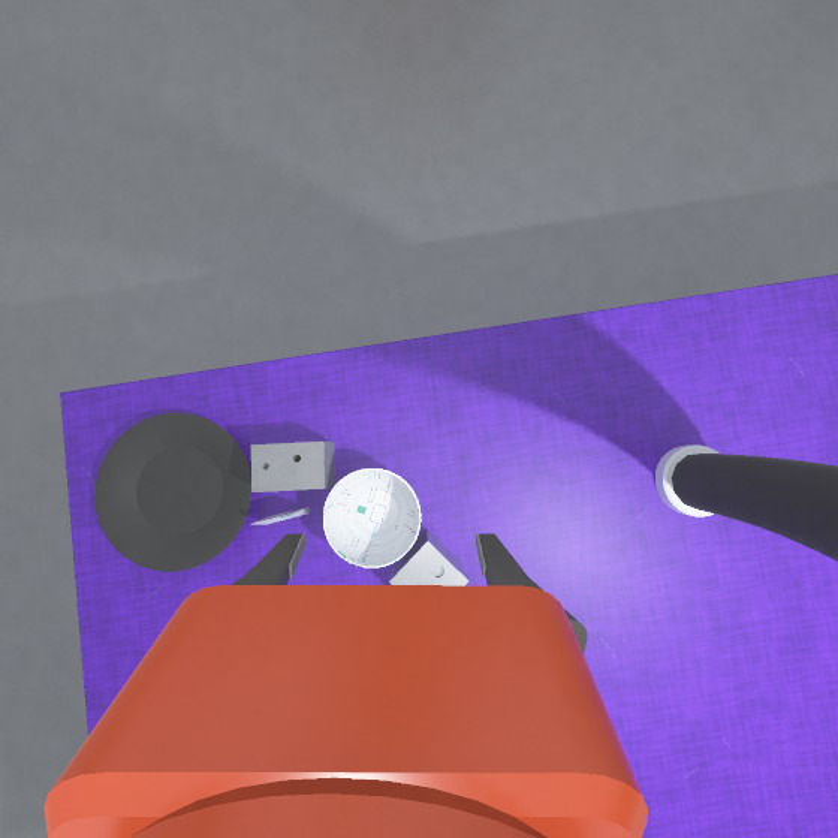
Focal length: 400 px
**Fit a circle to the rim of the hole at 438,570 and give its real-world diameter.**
about 1.4 cm

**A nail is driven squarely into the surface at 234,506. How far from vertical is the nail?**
about 19°

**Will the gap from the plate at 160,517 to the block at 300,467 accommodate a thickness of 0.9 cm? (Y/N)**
Y

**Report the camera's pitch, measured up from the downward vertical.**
about 5°

